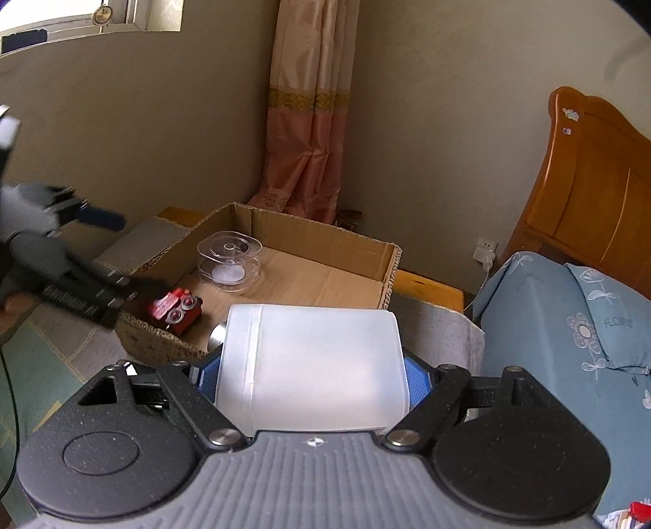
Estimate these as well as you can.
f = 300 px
Let me check the distance from the train at pixel column 175, row 311 to the white plastic container at pixel column 313, row 366. [centimeters] Digits only.
23.0
In this image, is the case narrower than 10 centimeters?
yes
Quick check: how far is the case at pixel column 229, row 261 from the grey rug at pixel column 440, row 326 in centimeters? Digits only.
28.4
Who's farther from the camera here, the white plastic container or the grey rug?
grey rug
Depth of the case from the viewer in centimeters? Digits only.
35.0
Distance of the train from the lens in centimeters? Digits only.
29.1
